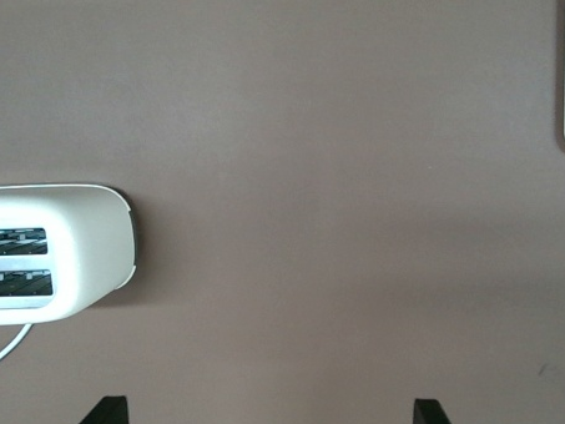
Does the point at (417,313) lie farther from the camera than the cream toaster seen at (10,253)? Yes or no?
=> Yes.
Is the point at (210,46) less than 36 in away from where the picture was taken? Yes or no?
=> Yes.
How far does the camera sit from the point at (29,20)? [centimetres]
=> 60.7 cm.
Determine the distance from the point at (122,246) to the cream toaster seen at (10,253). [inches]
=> 4.7 in.
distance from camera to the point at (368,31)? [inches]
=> 23.2 in.
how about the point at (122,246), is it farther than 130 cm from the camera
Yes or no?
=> No.
